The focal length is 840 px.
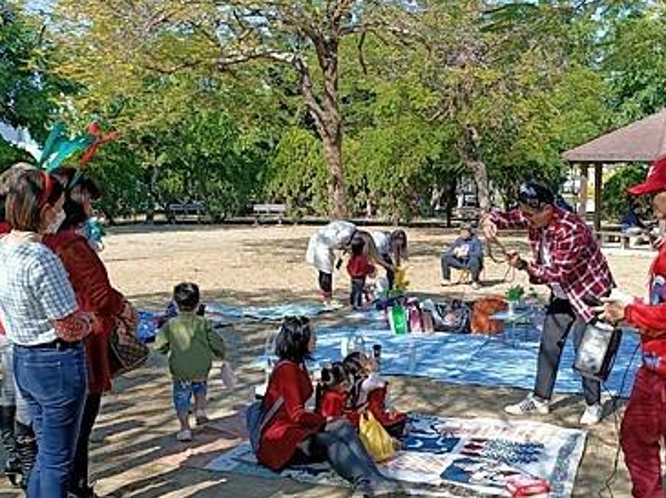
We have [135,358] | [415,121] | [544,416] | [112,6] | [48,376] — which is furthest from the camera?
[415,121]

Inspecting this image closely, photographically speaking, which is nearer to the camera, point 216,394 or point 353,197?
point 216,394

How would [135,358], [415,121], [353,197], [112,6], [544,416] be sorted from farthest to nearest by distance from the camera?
[353,197]
[415,121]
[112,6]
[544,416]
[135,358]

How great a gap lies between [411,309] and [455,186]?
2347 centimetres

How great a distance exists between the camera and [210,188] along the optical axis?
33.6 metres

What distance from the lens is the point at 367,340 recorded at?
8557mm

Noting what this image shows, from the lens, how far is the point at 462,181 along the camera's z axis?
33562mm

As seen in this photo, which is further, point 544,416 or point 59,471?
point 544,416

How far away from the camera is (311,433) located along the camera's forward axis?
14.8 ft

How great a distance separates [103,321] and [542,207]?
2903 millimetres

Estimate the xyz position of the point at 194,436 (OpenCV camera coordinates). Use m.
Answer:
(-0.88, 1.19, 5.37)

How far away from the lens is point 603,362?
16.1 ft

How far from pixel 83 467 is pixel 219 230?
24.7 m

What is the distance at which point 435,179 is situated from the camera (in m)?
31.0

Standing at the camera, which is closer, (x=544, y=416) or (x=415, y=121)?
(x=544, y=416)

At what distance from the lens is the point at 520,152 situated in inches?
993

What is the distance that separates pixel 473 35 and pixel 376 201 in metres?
17.3

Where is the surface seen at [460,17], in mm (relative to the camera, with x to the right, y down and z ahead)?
(2235, -4035, 14771)

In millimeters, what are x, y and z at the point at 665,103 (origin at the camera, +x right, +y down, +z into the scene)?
(8949, -3938, 22377)

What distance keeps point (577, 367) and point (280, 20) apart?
1129 cm

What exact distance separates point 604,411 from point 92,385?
364 cm

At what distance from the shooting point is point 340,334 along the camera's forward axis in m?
9.01

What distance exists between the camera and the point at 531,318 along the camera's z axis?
29.5ft
